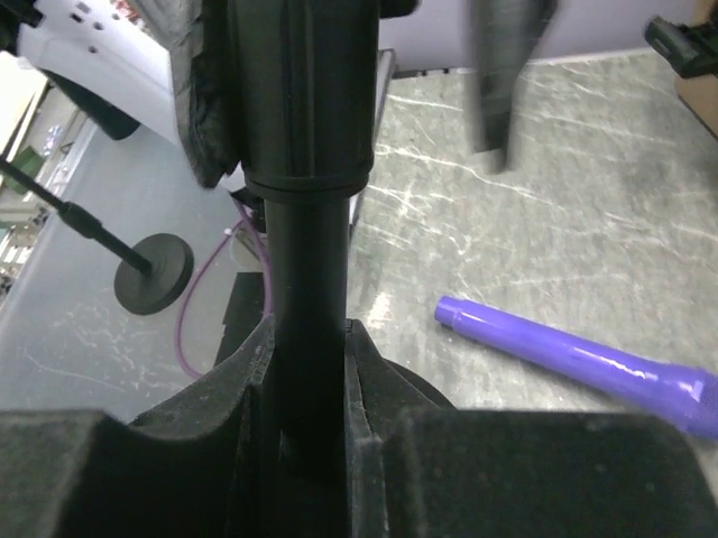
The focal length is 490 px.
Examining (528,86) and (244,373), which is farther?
(528,86)

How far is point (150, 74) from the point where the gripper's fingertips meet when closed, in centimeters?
31.0

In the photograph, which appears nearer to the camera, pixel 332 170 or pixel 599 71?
pixel 332 170

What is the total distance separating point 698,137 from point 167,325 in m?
0.595

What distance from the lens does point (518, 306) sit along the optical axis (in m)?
0.460

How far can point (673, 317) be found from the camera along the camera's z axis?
419mm

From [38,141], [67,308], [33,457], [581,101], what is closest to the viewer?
[33,457]

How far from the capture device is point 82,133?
2.657 feet

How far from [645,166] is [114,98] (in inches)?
19.28

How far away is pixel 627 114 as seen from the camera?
0.522m

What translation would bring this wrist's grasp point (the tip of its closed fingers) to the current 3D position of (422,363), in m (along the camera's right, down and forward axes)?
(0.072, 0.071, 0.312)

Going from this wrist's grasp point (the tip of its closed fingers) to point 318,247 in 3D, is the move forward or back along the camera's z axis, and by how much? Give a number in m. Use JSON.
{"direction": "back", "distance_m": 0.053}

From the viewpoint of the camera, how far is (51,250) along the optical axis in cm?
69.1

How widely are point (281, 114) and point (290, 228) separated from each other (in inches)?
0.87

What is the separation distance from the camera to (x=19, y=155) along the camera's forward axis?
2.255 meters

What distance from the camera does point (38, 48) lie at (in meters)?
0.335

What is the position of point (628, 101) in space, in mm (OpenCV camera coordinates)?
(287, -179, 529)

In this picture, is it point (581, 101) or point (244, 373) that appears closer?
point (244, 373)

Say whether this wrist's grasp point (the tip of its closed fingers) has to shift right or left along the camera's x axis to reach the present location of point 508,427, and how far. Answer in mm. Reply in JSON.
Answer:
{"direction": "right", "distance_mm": 24}

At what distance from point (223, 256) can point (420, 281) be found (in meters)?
0.244

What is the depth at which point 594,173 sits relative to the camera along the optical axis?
502 millimetres

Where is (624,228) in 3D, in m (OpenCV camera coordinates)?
(0.248, -0.038, 0.467)

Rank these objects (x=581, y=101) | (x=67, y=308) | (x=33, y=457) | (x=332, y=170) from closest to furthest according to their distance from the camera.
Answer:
(x=33, y=457) → (x=332, y=170) → (x=581, y=101) → (x=67, y=308)

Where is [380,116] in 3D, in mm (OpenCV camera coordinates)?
(27, -197, 626)

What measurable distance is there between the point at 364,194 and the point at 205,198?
22.2cm

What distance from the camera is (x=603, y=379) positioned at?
1.261 feet

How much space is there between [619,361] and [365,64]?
1.231 feet
